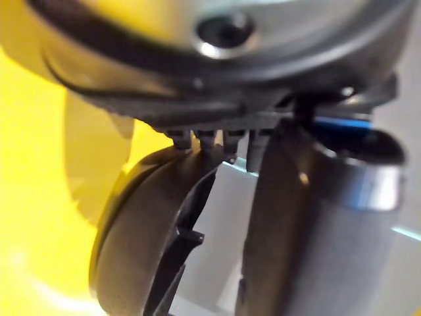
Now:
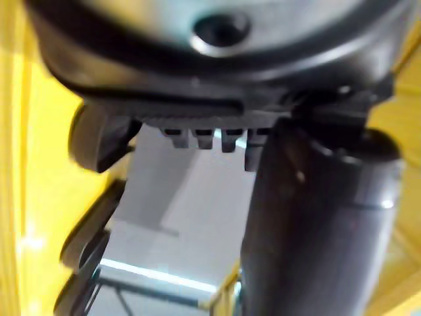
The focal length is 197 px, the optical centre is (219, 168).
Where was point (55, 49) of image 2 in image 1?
on the gripper
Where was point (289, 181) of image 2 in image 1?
on the gripper
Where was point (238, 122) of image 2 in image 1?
on the gripper
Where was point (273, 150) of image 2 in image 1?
on the gripper
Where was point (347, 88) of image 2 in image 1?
moved
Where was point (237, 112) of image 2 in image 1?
on the gripper
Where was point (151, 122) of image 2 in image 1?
on the gripper
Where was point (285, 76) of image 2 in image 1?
on the gripper
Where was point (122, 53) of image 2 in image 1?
on the gripper
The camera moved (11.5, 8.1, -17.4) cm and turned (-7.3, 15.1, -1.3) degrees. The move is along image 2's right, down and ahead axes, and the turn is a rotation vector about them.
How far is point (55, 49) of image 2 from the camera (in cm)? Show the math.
Match in image 1: it moves with the camera, so can't triangulate
Estimated depth ≈ 4.4 cm
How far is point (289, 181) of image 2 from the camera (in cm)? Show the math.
Match in image 1: it moves with the camera, so can't triangulate
Estimated depth ≈ 5.0 cm
